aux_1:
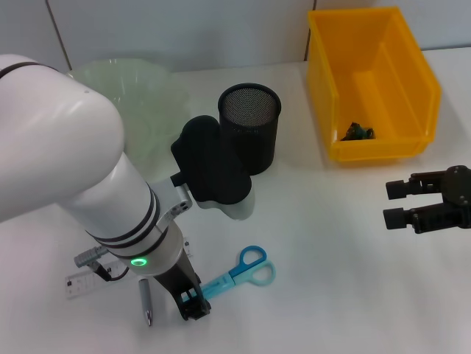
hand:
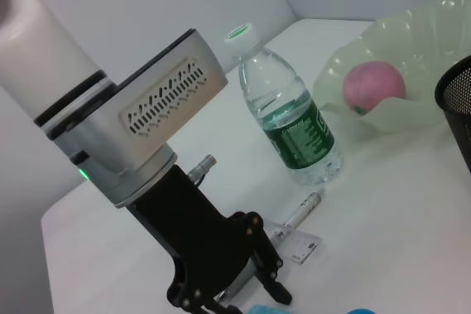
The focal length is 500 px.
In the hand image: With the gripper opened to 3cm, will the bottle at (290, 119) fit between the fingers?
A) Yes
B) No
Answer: B
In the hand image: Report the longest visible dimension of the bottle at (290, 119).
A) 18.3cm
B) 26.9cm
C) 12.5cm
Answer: A
